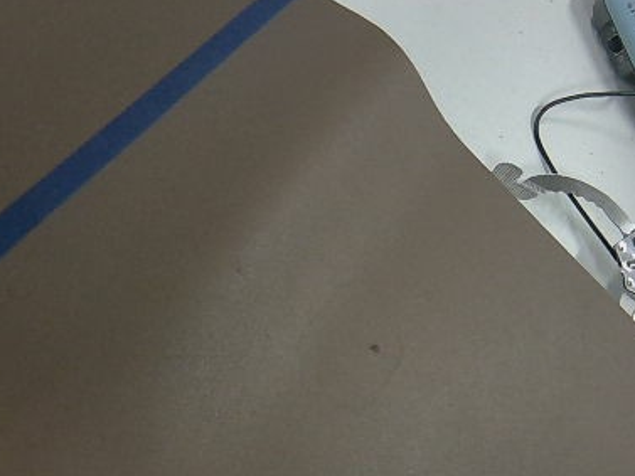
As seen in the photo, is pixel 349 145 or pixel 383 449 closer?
pixel 383 449

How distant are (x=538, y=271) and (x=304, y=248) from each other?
0.123 meters

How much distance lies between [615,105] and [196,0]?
428 mm

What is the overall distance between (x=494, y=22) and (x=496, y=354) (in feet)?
1.129

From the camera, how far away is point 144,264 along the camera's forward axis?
0.865 feet

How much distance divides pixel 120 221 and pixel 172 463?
82mm

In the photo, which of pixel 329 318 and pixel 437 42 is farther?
pixel 437 42

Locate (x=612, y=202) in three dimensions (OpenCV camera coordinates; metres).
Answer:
(0.206, -0.025, 0.542)

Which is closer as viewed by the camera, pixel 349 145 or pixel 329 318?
pixel 329 318

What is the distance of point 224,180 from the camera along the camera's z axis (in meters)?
0.292

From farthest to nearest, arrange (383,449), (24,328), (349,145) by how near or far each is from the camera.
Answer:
(349,145) > (383,449) > (24,328)

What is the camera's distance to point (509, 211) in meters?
0.363

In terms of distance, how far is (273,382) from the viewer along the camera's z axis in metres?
0.270

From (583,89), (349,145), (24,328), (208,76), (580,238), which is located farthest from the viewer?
(583,89)

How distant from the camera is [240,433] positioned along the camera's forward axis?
257mm

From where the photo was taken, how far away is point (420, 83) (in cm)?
35.8

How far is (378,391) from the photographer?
0.290m

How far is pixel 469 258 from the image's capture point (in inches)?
13.34

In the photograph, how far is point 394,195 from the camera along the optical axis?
0.331 meters

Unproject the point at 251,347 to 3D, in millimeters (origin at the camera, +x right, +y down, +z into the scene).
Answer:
(-23, 38, 272)

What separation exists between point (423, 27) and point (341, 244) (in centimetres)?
29.2

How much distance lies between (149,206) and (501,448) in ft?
0.546

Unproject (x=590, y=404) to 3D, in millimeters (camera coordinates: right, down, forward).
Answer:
(122, 75, 342)
